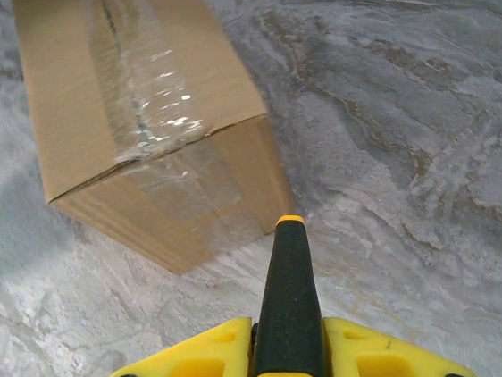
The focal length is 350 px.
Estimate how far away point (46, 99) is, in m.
0.22
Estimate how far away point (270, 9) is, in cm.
47.8
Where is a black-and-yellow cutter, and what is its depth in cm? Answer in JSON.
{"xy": [300, 365], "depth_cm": 6.7}
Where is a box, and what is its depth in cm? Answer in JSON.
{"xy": [157, 151], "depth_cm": 18.8}
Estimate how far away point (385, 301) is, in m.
0.30
